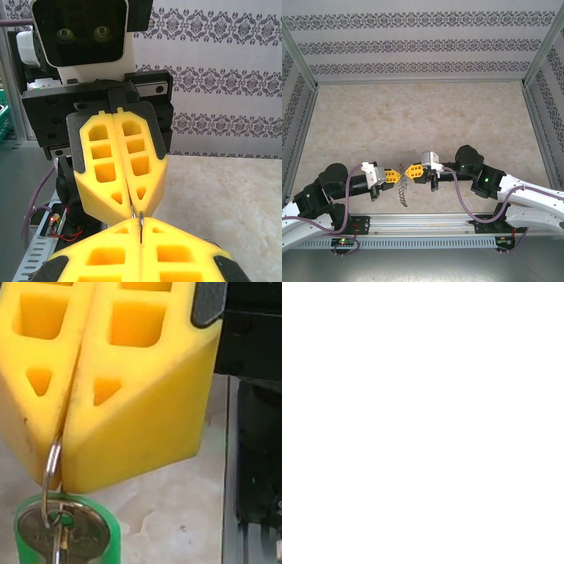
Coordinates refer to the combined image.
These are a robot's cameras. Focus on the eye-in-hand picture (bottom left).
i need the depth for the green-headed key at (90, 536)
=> Approx. 4.2 inches.
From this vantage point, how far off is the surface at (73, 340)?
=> Approx. 3.9 inches.
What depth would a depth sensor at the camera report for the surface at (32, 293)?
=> Approx. 4.1 inches.
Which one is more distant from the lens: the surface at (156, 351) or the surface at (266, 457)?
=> The surface at (266, 457).
